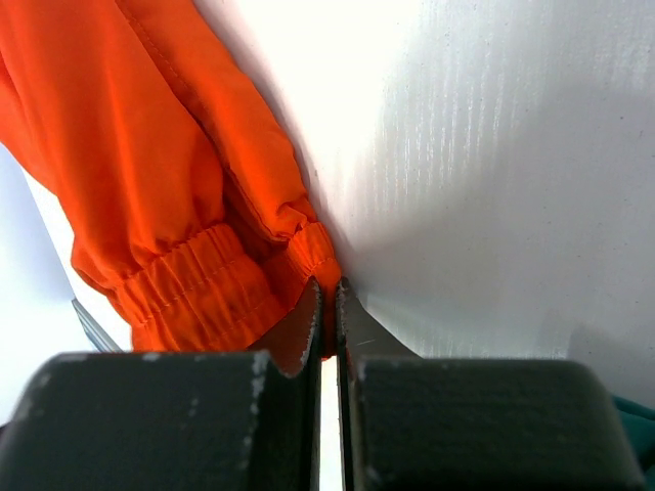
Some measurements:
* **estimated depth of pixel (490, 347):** 4.8 in.
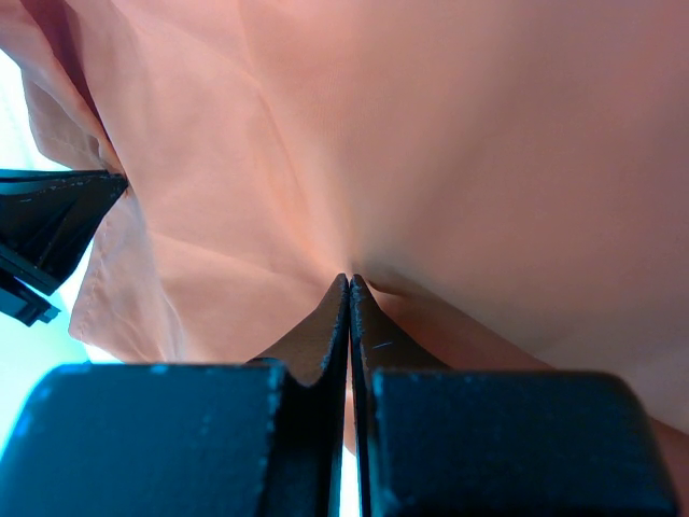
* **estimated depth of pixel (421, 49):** 4.5 in.
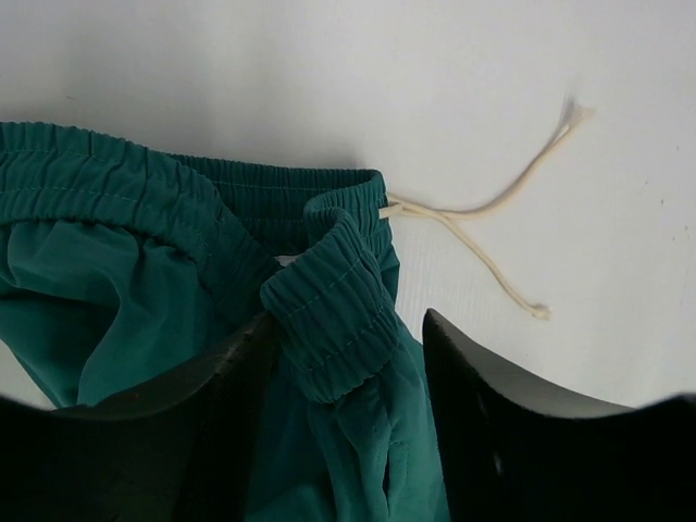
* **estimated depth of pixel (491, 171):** 12.4 in.
